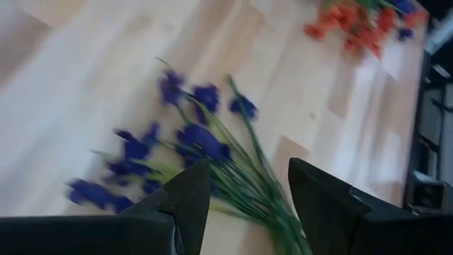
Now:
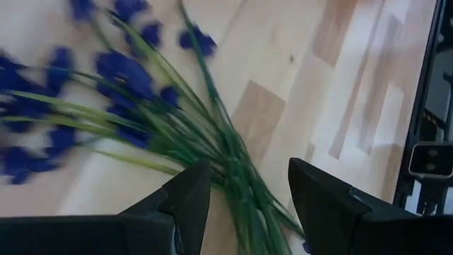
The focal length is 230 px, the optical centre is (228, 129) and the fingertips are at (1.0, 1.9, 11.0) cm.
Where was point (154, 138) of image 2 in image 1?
[218, 187]
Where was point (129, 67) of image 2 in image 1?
[200, 134]
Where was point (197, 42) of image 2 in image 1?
[243, 107]
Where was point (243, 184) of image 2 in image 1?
[284, 223]
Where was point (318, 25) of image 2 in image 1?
[332, 85]
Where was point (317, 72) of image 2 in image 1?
[332, 125]
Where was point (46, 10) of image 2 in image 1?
[143, 95]
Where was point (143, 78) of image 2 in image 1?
[212, 142]
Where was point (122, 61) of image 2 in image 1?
[195, 130]
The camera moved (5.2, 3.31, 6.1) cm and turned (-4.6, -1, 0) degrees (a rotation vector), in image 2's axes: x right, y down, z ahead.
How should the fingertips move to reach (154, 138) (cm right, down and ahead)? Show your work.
Match in image 1: (218, 187)
Lens distortion: small
Corrected for the turn = (218, 187) rotated by (4.6, 1, 0) degrees = (222, 168)
Parallax in x = 222 - 154 = 68 px
Pixels from centre = 222 - 228 = -6 px
Depth = (focal length · move right - pixels from centre · move ahead) / parallax = (230 · 5.2 - (-6) · 6.1) / 68 = (1196 - (-36.6)) / 68 = 1232.6 / 68 = 18.1 cm
Right of the camera = (x - centre x) · depth / focal length = (154 - 228) · 18.1 / 230 = -5.8 cm
Down from the camera = (y - centre y) · depth / focal length = (138 - 129) · 18.1 / 230 = 0.7 cm
Offset = (right, down, depth) - fingertips = (-5.8, 0.7, 18.1) - (1.0, 1.9, 11.0) = (-6.8, -1.2, 7.1) cm
Between the fingers? no
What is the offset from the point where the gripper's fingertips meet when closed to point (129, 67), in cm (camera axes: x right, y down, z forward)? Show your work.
Match in image 1: (200, 134)
Lens distortion: small
Corrected for the turn = (200, 134) rotated by (4.6, 1, 0) degrees = (204, 116)
Parallax in x = 204 - 129 = 75 px
Pixels from centre = 204 - 228 = -24 px
Depth = (focal length · move right - pixels from centre · move ahead) / parallax = (230 · 5.2 - (-24) · 6.1) / 75 = (1196 - (-146.4)) / 75 = 1342.4 / 75 = 17.9 cm
Right of the camera ≈ -7.9 cm
Down from the camera ≈ -4.9 cm
Offset = (right, down, depth) - fingertips = (-7.9, -4.9, 17.9) - (1.0, 1.9, 11.0) = (-8.9, -6.8, 6.9) cm
Between the fingers? no
